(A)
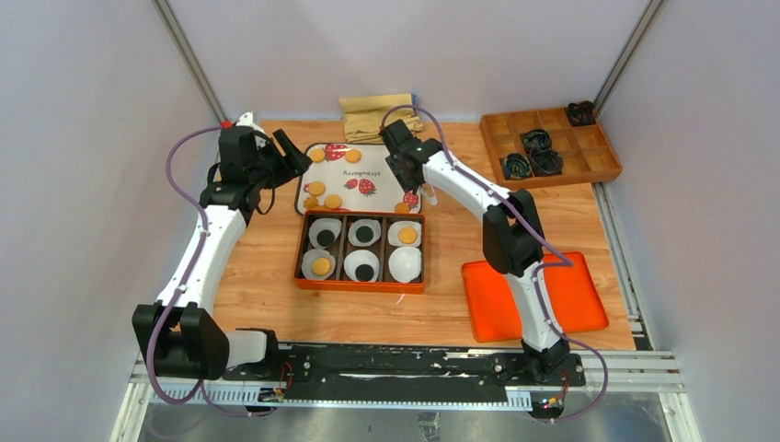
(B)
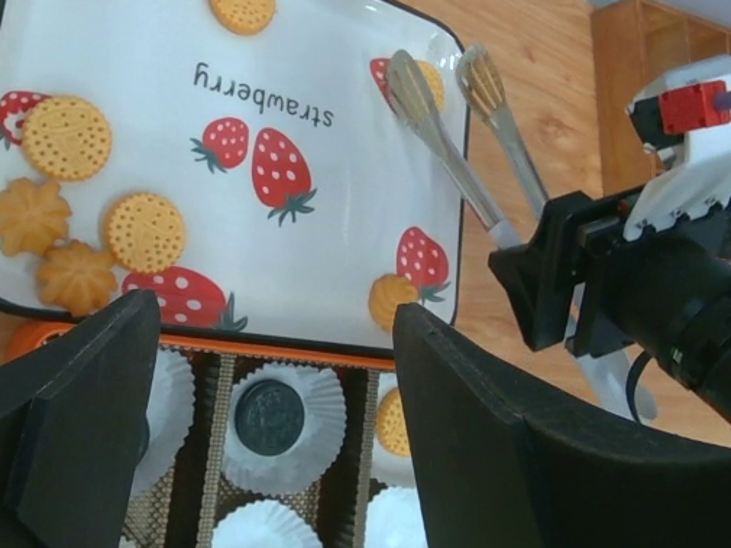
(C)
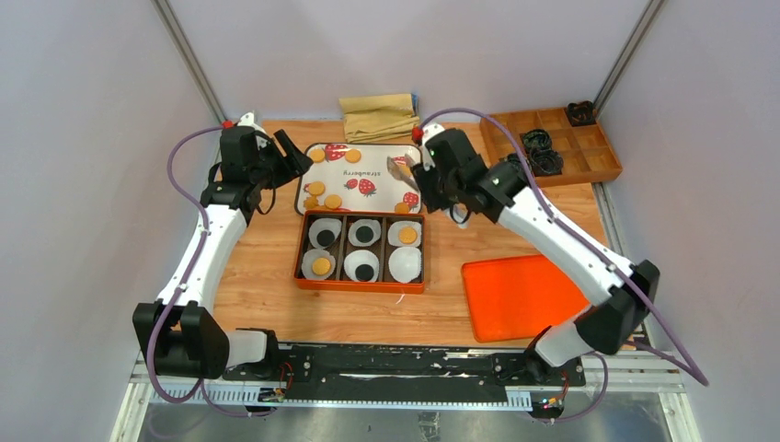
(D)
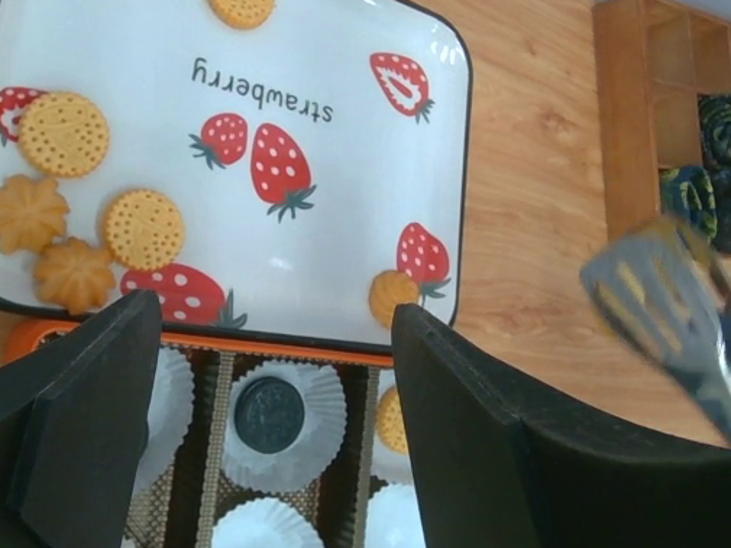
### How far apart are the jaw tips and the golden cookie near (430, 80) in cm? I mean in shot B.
38.6 cm

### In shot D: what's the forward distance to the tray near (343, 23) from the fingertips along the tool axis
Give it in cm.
32.9 cm

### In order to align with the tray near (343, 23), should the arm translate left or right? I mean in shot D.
Right

